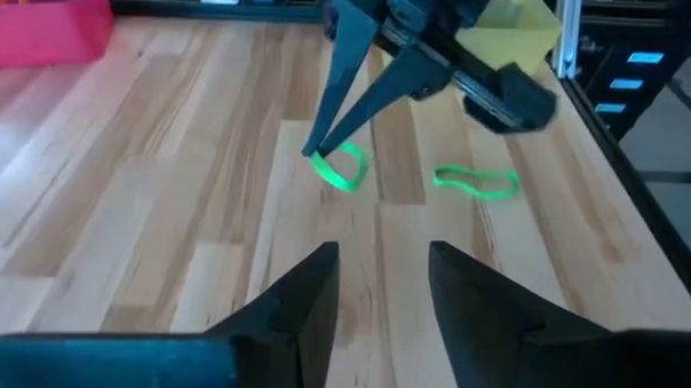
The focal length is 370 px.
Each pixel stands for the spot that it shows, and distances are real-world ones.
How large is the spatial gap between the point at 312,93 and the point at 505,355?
1.200ft

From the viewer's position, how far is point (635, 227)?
11.60 inches

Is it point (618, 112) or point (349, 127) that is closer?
point (349, 127)

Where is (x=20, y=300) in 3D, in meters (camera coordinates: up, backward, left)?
(-0.069, -0.244, 0.211)

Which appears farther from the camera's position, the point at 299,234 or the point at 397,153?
the point at 397,153

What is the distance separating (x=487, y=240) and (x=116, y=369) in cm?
28.0

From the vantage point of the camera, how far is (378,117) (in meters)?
0.374

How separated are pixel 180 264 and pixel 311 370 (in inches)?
8.89

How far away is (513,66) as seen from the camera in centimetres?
17.8

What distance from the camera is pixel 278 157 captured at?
33.4 cm

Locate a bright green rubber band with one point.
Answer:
(342, 171)

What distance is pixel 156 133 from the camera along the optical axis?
0.351m

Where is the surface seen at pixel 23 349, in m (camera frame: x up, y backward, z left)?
(-0.015, -0.035, 0.030)

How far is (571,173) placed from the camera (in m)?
0.331

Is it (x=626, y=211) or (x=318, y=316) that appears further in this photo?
(x=626, y=211)

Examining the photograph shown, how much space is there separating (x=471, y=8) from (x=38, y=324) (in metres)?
0.310

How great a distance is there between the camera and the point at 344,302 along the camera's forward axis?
0.815 ft

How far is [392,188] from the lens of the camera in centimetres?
31.5
